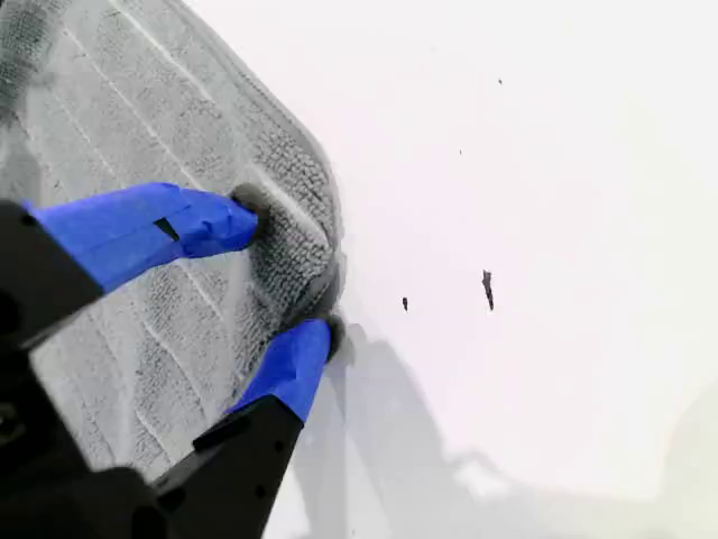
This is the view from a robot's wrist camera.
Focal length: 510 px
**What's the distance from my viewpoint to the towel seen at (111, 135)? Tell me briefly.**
Looking through the camera, the towel seen at (111, 135) is about 186 millimeters away.

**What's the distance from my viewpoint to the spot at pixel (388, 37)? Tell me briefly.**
Looking through the camera, the spot at pixel (388, 37) is about 149 millimeters away.

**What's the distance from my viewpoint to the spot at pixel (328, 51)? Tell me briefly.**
Looking through the camera, the spot at pixel (328, 51) is about 157 millimeters away.

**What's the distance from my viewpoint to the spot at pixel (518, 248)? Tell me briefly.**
Looking through the camera, the spot at pixel (518, 248) is about 133 millimeters away.

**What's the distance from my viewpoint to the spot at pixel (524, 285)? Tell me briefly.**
Looking through the camera, the spot at pixel (524, 285) is about 132 millimeters away.

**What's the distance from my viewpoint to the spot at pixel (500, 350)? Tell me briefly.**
Looking through the camera, the spot at pixel (500, 350) is about 134 millimeters away.

